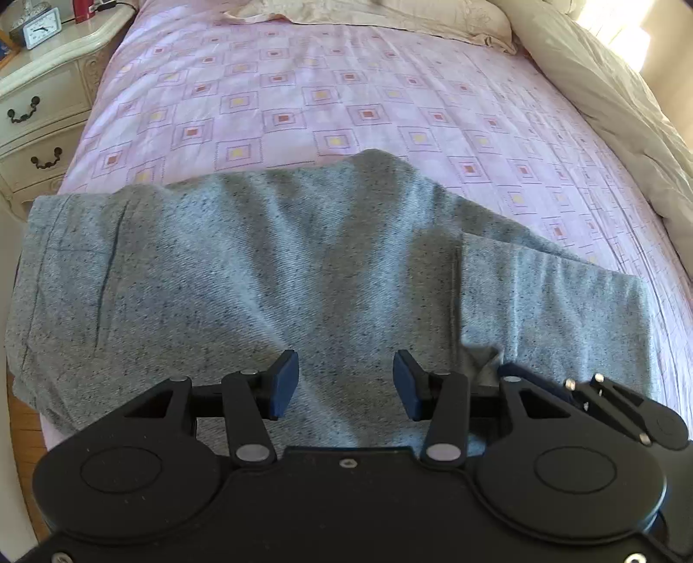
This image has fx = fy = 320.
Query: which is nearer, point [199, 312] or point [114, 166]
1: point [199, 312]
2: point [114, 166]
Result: 1
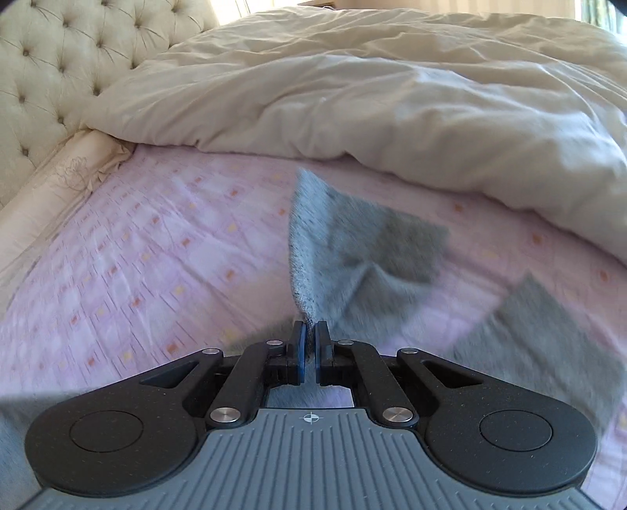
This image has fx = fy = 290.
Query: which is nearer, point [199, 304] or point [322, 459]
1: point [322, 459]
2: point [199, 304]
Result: 1
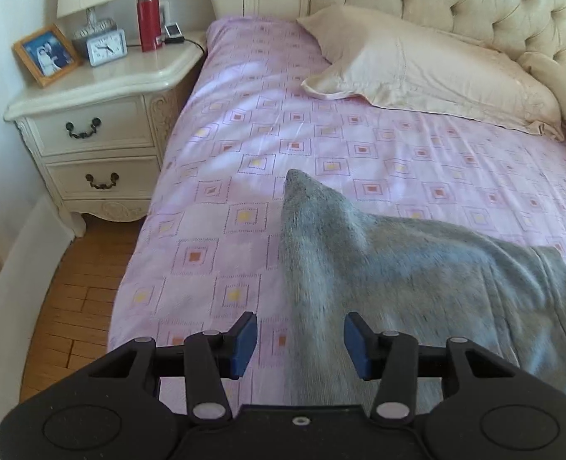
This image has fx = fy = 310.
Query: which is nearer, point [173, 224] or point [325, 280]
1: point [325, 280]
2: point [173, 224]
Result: 1
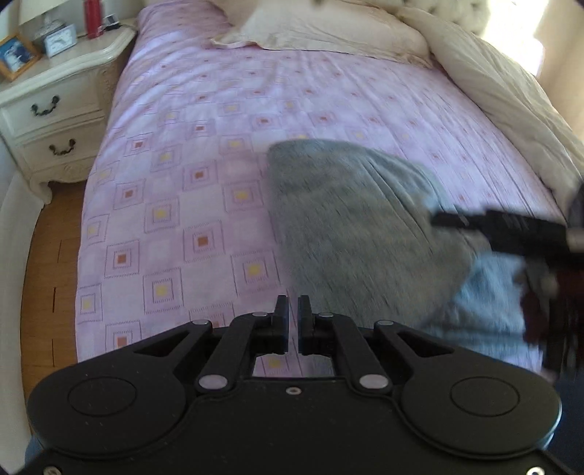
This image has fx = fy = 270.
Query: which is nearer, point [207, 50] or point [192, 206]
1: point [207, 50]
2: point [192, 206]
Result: 2
